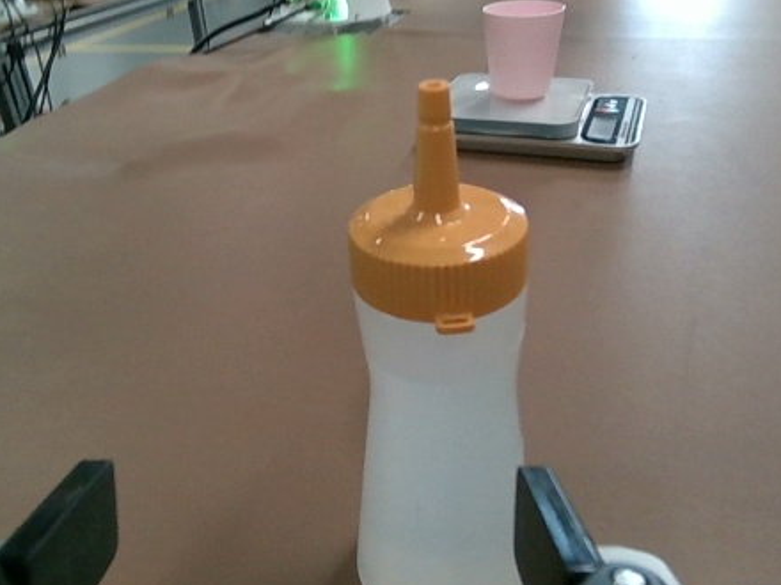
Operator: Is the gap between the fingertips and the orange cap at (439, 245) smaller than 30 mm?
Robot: nope
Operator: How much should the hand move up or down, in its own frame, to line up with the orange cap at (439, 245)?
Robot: up 53 mm
